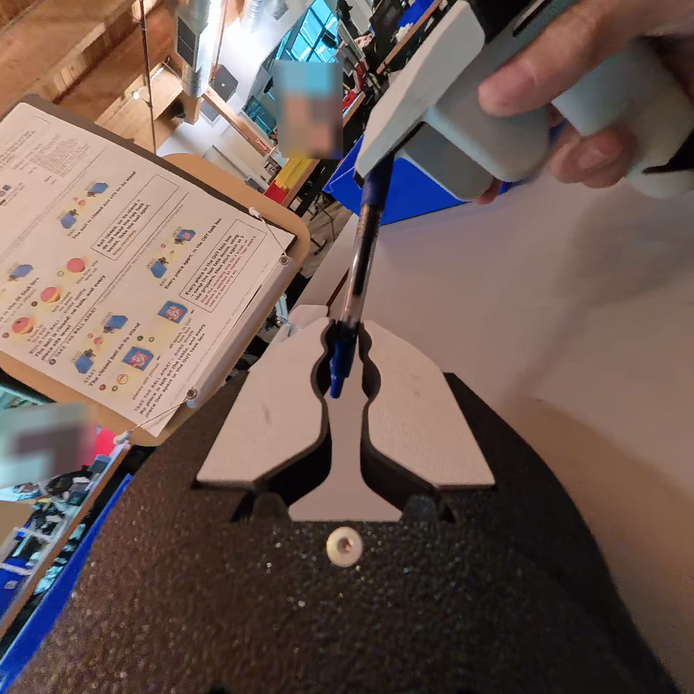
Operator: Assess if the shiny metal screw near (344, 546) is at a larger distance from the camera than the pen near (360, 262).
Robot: No.
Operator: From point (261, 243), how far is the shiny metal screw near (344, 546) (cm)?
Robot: 38.1 cm.
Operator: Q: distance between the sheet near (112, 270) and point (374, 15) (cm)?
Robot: 452.5 cm.
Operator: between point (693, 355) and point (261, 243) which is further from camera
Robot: Point (261, 243).
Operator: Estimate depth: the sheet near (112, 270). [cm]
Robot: 34.8 cm.
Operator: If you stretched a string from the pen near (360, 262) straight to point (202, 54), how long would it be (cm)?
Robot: 632.2 cm.
